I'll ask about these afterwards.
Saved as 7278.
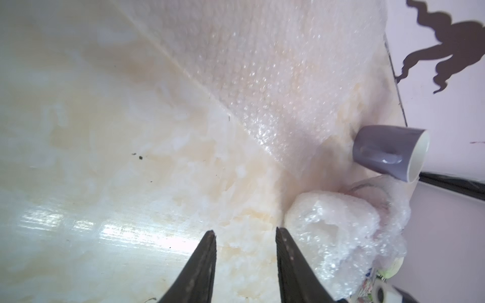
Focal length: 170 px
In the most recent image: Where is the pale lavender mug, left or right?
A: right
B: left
A
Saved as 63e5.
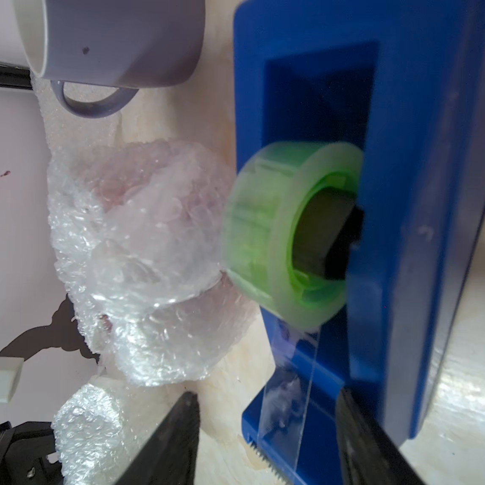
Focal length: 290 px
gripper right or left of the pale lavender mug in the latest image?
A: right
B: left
A
